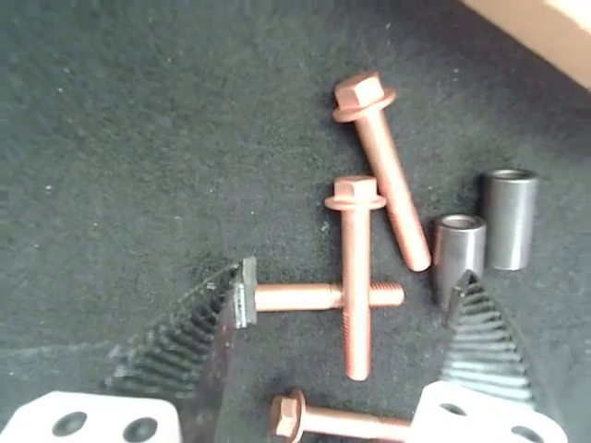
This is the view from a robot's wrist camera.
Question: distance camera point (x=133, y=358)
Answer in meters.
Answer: 0.090 meters

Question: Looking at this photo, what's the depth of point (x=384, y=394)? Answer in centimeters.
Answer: 16.7 centimeters

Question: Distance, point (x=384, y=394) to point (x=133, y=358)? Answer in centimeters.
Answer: 11.2 centimeters

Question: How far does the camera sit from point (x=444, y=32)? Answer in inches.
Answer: 5.0 inches

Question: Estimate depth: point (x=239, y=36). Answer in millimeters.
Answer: 124 millimeters

